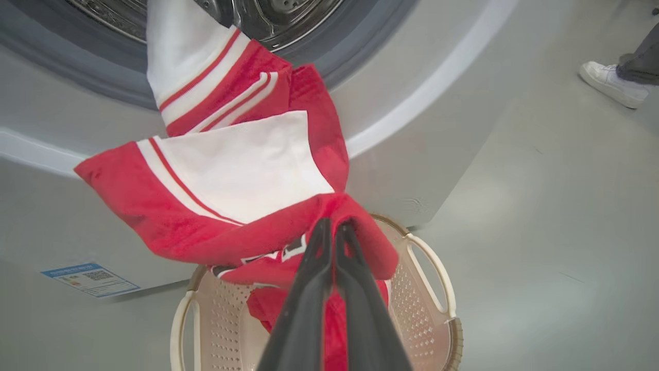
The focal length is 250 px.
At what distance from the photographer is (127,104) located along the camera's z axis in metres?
0.176

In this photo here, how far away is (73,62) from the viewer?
0.146 metres

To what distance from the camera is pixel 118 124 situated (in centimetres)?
17.8

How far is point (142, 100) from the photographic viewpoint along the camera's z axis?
7.02 inches
